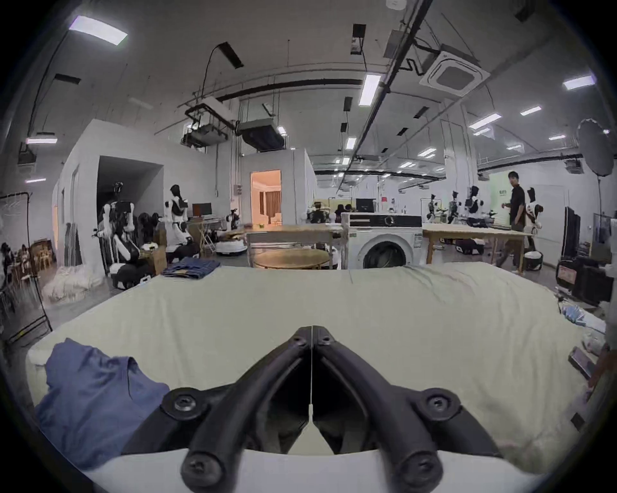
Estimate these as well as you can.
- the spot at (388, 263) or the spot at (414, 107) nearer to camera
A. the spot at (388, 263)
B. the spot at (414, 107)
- A
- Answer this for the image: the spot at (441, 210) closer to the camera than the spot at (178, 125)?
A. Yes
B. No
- B
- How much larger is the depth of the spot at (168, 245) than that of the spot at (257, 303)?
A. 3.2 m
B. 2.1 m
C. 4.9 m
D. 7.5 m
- A
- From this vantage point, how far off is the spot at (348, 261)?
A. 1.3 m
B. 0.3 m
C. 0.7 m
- A
